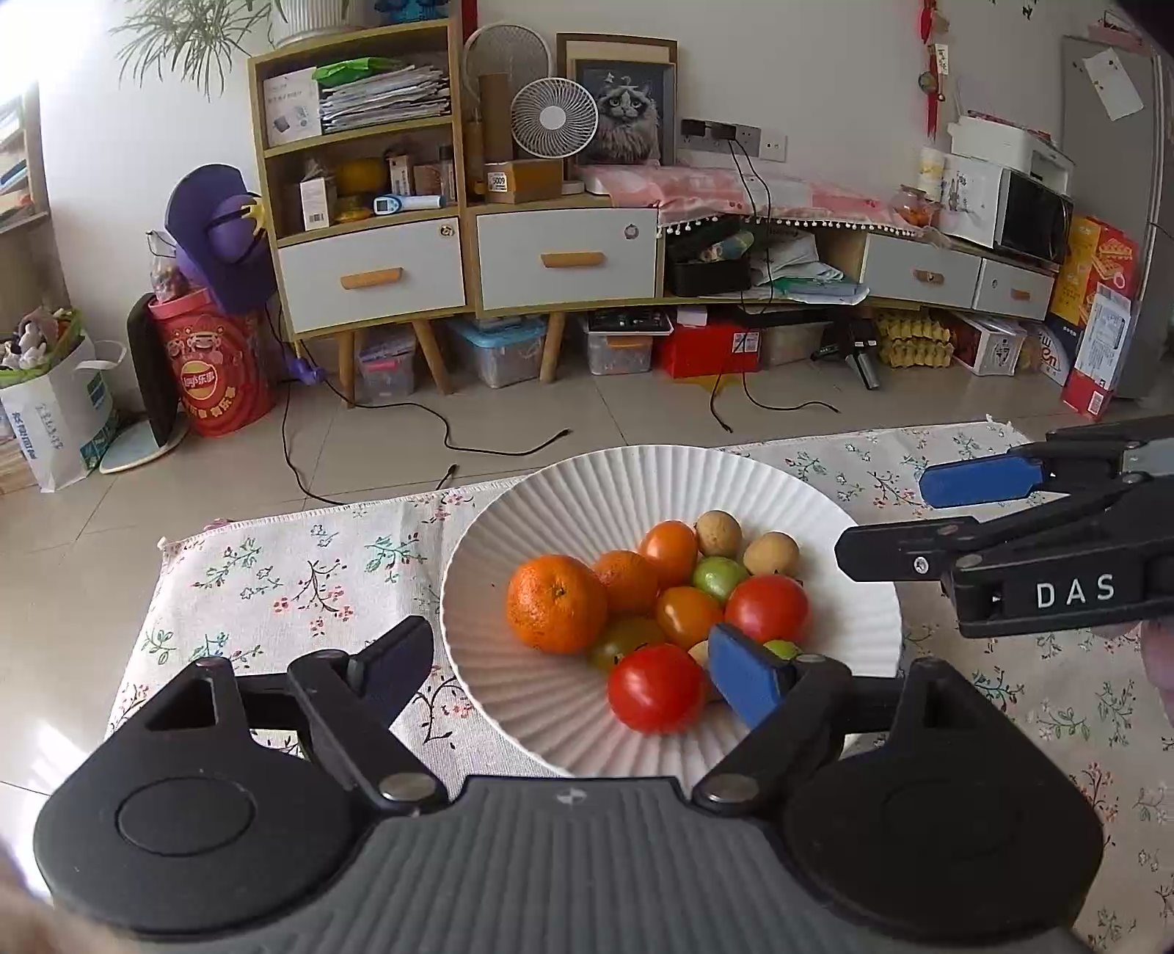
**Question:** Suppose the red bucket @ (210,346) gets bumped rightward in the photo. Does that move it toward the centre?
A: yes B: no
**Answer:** A

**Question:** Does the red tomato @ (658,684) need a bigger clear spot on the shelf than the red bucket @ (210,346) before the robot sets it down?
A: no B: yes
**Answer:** A

